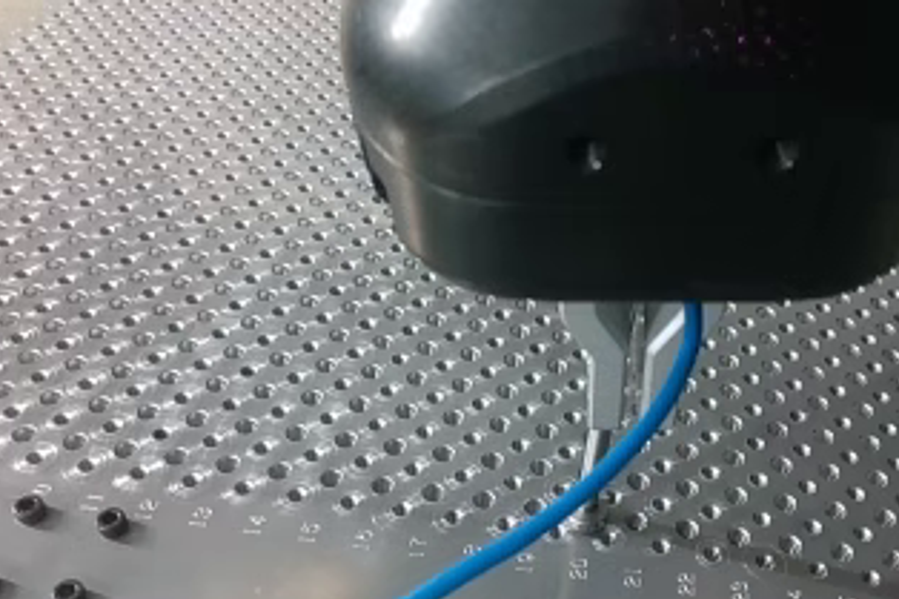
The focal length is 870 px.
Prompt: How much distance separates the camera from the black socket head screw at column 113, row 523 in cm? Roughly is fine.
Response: Approx. 31 cm.

